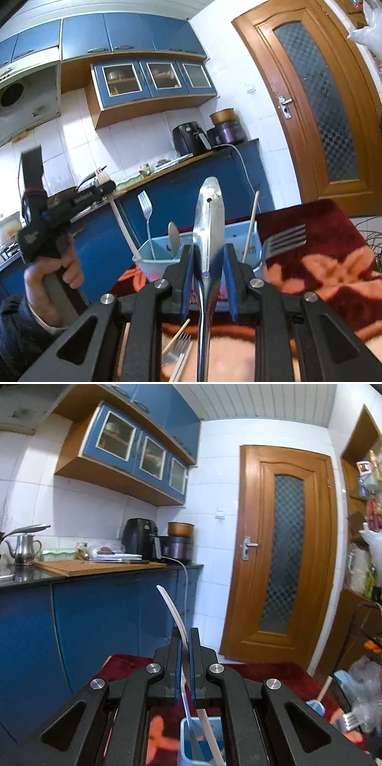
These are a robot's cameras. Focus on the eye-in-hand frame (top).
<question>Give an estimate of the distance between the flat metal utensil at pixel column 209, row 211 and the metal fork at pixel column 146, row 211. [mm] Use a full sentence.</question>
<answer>The straight-line distance between the flat metal utensil at pixel column 209, row 211 and the metal fork at pixel column 146, row 211 is 232 mm.</answer>
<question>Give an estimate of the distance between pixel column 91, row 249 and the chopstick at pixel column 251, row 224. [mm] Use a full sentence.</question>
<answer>The straight-line distance between pixel column 91, row 249 and the chopstick at pixel column 251, row 224 is 726 mm.</answer>
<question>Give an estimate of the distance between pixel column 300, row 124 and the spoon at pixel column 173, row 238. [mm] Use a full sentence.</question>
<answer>The straight-line distance between pixel column 300, row 124 and the spoon at pixel column 173, row 238 is 1271 mm.</answer>
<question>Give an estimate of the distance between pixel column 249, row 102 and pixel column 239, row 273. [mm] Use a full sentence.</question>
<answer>The straight-line distance between pixel column 249, row 102 and pixel column 239, row 273 is 1599 mm.</answer>
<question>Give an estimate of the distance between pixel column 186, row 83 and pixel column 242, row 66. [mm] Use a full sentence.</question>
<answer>The straight-line distance between pixel column 186, row 83 and pixel column 242, row 66 is 513 mm.</answer>
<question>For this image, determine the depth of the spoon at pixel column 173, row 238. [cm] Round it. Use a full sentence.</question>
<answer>From where the picture was taken, the spoon at pixel column 173, row 238 is about 26 cm away.</answer>
